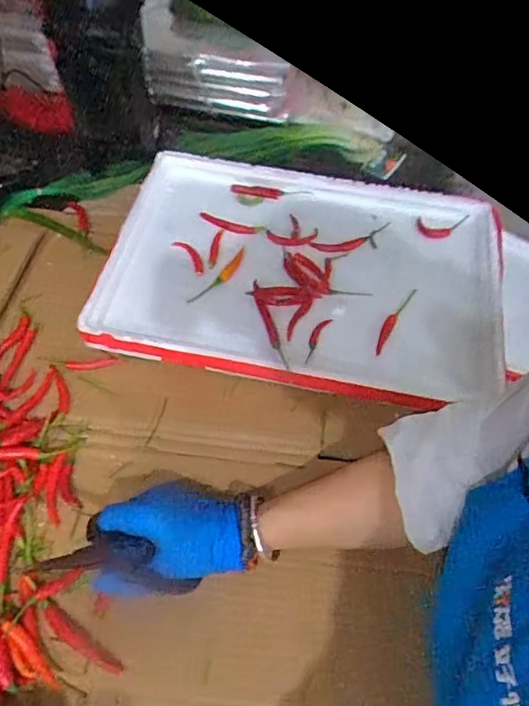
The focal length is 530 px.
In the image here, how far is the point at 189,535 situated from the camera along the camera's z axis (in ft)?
1.437

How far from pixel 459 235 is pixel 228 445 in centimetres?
38.7

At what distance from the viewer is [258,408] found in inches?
21.26

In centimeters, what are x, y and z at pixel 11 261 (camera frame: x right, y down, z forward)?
(-28.8, -10.5, 61.0)

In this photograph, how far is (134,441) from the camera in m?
0.534

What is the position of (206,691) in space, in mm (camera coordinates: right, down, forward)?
(-46, 268, 424)

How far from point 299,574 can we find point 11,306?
1.367 feet

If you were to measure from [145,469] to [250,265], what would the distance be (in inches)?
9.95

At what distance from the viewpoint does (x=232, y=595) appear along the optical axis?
46.3cm

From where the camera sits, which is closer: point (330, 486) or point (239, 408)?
point (330, 486)

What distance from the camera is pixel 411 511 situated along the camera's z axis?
1.336 feet

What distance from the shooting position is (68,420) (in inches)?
21.29

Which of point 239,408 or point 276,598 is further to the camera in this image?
point 239,408

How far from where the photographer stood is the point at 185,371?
54.8cm

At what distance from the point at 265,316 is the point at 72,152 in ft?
1.520

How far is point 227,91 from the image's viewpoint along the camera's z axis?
2.569ft

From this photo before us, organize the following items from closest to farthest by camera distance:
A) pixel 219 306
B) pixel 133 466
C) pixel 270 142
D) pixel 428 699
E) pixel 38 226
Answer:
pixel 428 699 < pixel 133 466 < pixel 219 306 < pixel 38 226 < pixel 270 142

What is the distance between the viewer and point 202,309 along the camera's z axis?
1.920 feet

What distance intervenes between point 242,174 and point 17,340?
347mm

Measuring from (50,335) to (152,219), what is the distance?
186 millimetres

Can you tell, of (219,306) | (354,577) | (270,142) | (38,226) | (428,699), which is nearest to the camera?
(428,699)

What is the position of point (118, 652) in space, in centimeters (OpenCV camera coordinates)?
(-11.9, 24.4, 43.5)

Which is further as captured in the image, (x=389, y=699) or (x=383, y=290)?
(x=383, y=290)
